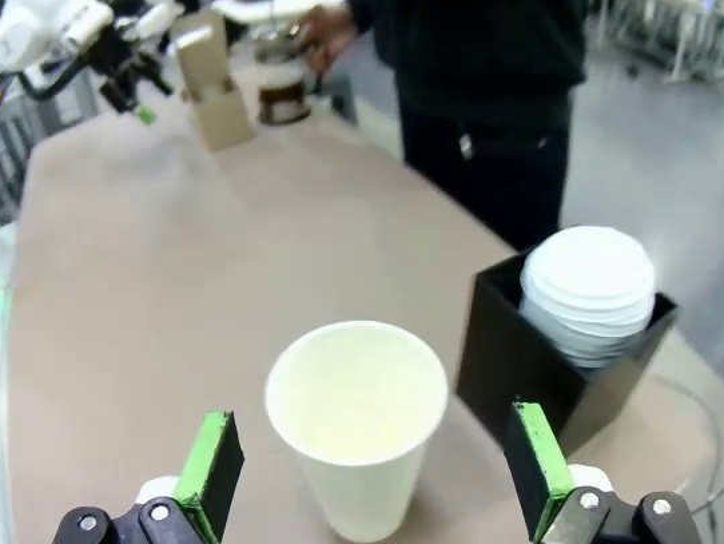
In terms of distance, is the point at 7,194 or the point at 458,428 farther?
the point at 7,194

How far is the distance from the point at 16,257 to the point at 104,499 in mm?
470

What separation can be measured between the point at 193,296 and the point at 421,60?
0.420 m

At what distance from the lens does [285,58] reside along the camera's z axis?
79.0 cm

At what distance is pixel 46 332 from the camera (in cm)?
49.8

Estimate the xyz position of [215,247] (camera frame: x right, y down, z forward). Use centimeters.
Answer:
(-18.4, -3.1, 59.4)

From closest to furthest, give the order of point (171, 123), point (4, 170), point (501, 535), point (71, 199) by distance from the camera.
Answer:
1. point (501, 535)
2. point (71, 199)
3. point (171, 123)
4. point (4, 170)

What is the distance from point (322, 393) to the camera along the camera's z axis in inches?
11.20

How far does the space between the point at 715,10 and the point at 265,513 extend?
5.520 m

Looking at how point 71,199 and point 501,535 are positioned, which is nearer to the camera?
point 501,535

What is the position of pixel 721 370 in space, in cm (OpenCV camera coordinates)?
(134.0, 34.5, 142.7)

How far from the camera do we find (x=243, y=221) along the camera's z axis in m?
0.633

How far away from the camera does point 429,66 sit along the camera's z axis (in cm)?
60.7

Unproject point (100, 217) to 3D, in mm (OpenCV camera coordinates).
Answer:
(-400, -88, 671)

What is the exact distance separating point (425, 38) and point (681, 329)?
1.615m

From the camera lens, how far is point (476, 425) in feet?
1.283

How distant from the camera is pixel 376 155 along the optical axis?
73.9cm

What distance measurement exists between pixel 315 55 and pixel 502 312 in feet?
2.232

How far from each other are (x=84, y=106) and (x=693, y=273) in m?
2.928

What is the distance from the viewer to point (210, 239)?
60.7cm

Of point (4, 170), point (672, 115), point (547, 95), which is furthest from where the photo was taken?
point (672, 115)

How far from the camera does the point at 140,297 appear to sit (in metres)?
0.533
